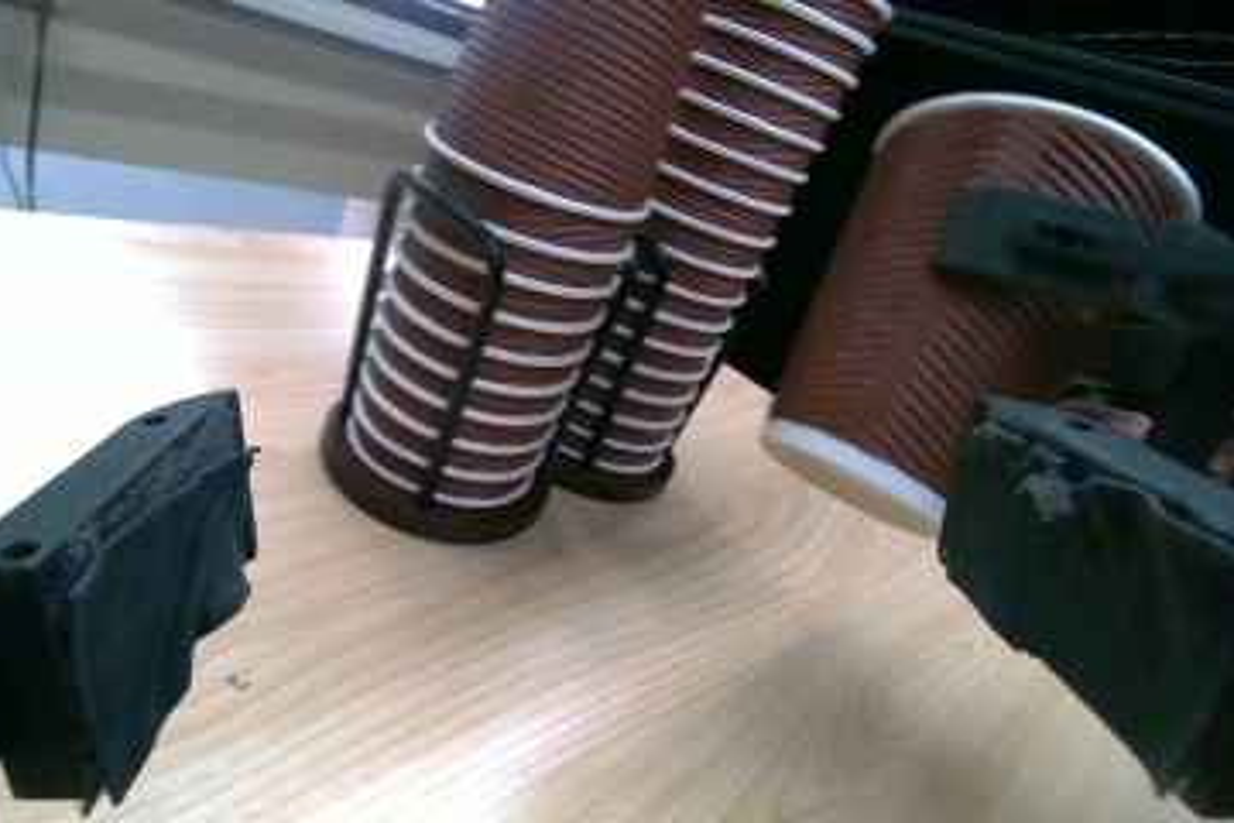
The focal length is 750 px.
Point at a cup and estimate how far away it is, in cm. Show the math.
Position in the image: (916, 341)
Edge pixels: (852, 219), (1071, 379)
Span in the image = √((1071 − 852)² + (379 − 219)²) = 271 px
True span ≈ 7.5 cm
Depth = focal length × true span ÷ span in the image = 750 × 7.5 ÷ 271 = 20.8 cm
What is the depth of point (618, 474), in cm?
37.8
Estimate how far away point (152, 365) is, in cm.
34.2
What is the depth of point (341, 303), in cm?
46.9
